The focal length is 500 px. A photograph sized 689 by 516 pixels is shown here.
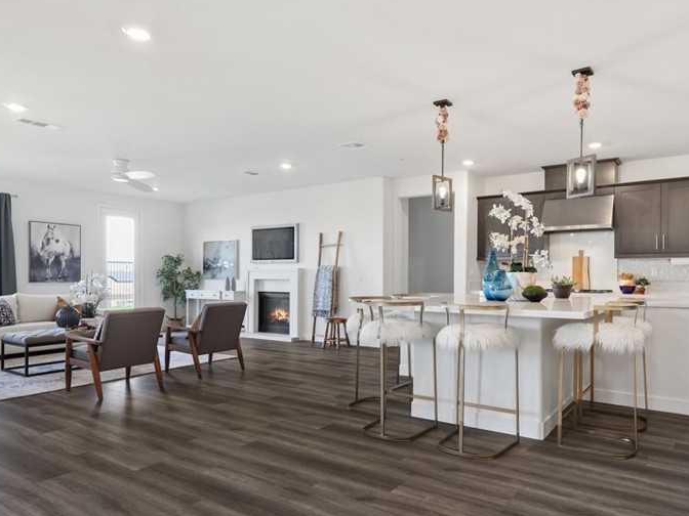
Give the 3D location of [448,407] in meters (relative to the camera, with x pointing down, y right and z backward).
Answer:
(1.15, 0.80, -3.79)

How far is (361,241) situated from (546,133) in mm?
3618

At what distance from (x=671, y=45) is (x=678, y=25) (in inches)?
11.4

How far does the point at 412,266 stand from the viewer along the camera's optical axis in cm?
988

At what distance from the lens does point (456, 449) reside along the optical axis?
318 cm

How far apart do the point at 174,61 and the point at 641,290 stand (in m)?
5.57

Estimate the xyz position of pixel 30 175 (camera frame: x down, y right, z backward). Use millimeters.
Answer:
(-1263, -4790, -8154)

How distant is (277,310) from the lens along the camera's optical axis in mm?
9320

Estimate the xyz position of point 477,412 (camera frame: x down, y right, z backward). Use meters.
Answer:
(1.14, 0.99, -3.65)

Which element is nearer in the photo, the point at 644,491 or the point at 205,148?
the point at 644,491

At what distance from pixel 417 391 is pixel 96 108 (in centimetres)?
382

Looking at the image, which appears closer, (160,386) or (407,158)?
(160,386)

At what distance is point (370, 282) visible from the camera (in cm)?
800

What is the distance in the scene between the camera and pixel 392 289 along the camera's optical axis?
8.06 m

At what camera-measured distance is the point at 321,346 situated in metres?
7.97

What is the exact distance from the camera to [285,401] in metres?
4.52

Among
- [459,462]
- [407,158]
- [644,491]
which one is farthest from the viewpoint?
[407,158]

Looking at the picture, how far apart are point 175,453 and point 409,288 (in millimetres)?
6609

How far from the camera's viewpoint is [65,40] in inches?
135

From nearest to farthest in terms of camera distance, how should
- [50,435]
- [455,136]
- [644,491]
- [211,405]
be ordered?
[644,491] < [50,435] < [211,405] < [455,136]

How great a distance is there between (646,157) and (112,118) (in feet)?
20.3

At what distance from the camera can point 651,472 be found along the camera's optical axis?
8.97 feet

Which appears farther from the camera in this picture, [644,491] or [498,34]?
[498,34]
